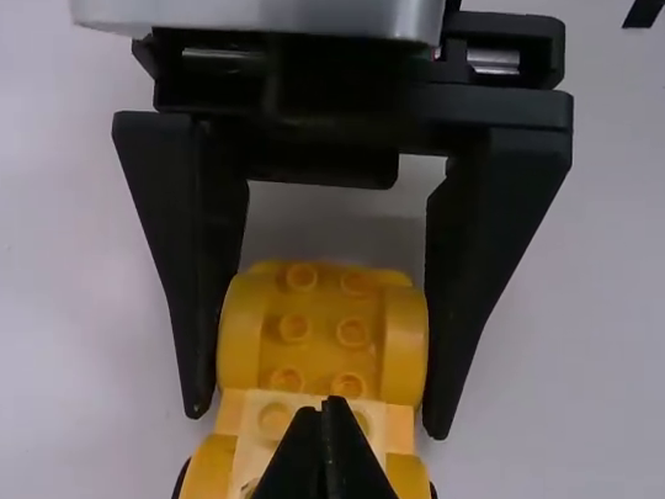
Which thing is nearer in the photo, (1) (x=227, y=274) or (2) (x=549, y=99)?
(2) (x=549, y=99)

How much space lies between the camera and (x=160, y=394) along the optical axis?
0.143 metres

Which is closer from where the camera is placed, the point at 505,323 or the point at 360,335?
the point at 360,335

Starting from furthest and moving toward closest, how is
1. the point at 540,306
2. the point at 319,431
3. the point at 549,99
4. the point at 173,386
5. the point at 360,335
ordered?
the point at 540,306 → the point at 173,386 → the point at 360,335 → the point at 549,99 → the point at 319,431

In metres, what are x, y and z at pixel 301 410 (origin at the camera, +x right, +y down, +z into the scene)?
(-0.006, 0.029, 0.086)

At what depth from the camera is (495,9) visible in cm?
26.6

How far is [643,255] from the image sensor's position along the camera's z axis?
0.179 meters

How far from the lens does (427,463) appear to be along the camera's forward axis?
0.136m

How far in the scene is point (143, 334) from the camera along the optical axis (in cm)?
15.4

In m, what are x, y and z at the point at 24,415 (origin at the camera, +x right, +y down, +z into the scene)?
(-0.091, 0.049, 0.138)

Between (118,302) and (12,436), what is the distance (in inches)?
1.91

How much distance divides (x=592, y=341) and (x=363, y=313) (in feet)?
0.278

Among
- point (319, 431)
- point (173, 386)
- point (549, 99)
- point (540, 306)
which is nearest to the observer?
point (319, 431)

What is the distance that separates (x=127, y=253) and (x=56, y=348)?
39 mm

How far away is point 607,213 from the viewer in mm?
190

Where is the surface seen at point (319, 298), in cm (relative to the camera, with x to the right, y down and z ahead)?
(-0.4, 1.3, 13.0)

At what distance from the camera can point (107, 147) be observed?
19.9 centimetres

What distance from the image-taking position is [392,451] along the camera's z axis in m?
0.112

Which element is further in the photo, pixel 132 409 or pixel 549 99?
pixel 132 409

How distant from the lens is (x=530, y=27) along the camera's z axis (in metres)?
0.108

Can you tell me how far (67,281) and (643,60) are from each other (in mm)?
283

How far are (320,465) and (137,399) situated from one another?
0.095 m

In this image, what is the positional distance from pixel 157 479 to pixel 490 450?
0.312 ft
